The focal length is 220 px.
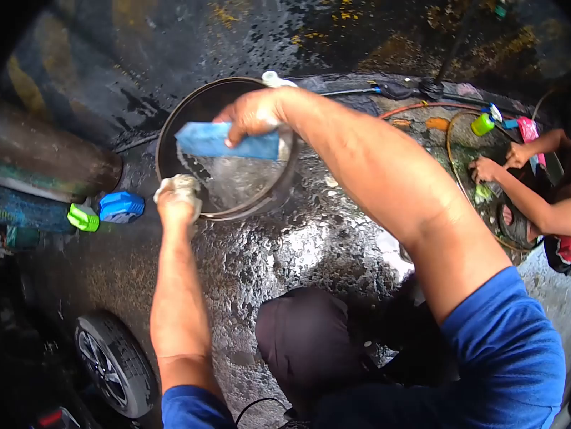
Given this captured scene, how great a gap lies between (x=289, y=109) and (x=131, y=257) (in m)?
1.014

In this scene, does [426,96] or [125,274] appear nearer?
[426,96]

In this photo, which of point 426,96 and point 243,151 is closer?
point 243,151

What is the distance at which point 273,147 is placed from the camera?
0.325 m

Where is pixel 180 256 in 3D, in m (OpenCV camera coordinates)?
(-0.174, 0.066, 0.328)

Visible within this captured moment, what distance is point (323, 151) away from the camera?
237 millimetres

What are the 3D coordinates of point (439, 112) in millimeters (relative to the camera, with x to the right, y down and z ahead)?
(646, -451, 694)

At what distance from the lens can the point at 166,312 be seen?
270mm

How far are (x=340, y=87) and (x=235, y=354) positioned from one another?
113.4cm

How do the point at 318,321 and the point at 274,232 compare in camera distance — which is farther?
the point at 274,232

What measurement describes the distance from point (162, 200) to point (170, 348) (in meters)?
0.250

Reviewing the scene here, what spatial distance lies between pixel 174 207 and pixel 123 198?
0.633 meters

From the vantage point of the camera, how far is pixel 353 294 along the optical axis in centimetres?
66.5

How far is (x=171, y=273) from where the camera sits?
303mm

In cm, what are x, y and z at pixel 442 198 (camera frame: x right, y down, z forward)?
(13.8, -1.6, 15.8)

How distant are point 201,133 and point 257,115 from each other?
0.125m

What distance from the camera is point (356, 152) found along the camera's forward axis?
0.200 meters

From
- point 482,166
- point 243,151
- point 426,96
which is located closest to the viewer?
point 243,151

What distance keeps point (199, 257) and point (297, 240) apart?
1.225ft

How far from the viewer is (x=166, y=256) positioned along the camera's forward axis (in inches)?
12.49

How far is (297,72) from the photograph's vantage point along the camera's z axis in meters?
0.719

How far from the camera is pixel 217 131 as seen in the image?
0.320 meters

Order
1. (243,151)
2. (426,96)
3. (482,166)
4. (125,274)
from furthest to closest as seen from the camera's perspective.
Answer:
1. (125,274)
2. (426,96)
3. (482,166)
4. (243,151)
